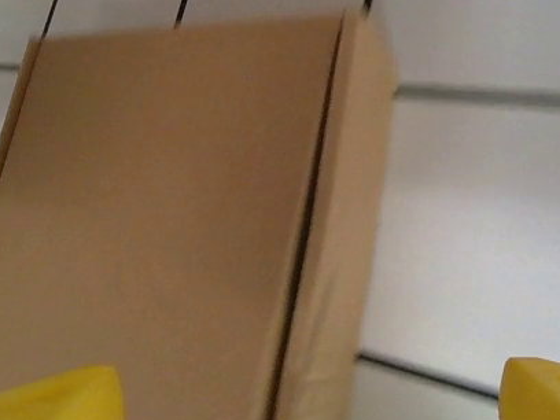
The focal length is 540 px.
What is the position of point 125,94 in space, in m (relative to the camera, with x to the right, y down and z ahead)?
(-0.057, -0.043, 0.200)

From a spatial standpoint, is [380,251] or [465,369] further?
[380,251]

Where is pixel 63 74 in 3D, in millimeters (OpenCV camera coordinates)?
(-88, -55, 221)

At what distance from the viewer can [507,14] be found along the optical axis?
19.4cm

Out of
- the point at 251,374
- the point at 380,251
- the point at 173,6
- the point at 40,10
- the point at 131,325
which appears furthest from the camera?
the point at 40,10

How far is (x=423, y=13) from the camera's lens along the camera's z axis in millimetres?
209

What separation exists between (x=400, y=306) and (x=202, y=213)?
7.6 centimetres

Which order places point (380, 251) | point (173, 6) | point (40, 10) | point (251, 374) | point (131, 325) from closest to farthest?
point (251, 374), point (131, 325), point (380, 251), point (173, 6), point (40, 10)

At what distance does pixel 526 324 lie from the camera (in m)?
0.170

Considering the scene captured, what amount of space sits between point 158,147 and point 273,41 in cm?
5.3

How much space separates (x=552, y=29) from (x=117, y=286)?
17.4cm

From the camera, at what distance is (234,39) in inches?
7.19

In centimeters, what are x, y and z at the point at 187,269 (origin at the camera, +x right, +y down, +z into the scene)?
(-2.9, 1.8, 17.0)

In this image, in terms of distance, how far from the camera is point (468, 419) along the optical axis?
17.3 centimetres

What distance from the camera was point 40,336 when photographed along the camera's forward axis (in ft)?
0.633

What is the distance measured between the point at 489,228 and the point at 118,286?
0.412 ft

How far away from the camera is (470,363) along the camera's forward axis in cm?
17.6

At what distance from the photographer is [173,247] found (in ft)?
0.573

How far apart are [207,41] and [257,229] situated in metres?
0.071

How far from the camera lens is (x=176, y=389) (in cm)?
16.2

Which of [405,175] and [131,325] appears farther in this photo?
[405,175]

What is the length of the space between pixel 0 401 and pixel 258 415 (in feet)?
0.275
